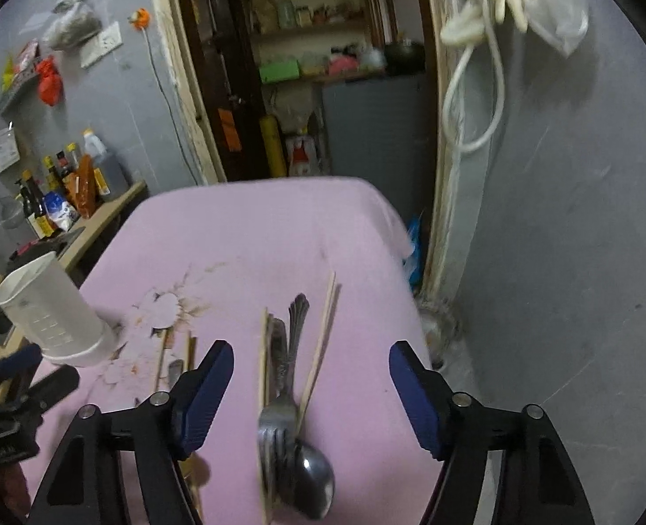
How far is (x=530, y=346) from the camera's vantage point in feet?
1.690

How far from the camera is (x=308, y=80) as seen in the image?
158.9cm

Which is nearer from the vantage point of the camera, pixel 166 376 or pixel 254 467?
pixel 254 467

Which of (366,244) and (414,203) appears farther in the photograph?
(414,203)

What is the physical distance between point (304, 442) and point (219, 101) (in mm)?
1466

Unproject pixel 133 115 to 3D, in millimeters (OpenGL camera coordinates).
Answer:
(-545, 441, -562)

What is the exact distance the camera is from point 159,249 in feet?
1.179

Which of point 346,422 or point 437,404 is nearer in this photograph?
point 437,404

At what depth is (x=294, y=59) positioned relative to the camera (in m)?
1.503

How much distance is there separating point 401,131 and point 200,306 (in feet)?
3.408

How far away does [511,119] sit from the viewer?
19.20 inches

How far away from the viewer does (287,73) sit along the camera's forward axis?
143.4 centimetres

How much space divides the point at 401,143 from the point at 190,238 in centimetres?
96.4

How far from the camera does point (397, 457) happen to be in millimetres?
137

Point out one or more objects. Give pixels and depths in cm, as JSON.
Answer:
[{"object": "fork", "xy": [279, 421], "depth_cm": 14.6}, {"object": "dark spoon", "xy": [312, 478], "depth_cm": 12.3}]

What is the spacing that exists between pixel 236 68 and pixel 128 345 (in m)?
1.470

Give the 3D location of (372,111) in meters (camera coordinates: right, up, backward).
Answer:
(0.198, 0.590, -0.935)

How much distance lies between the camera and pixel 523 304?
560mm
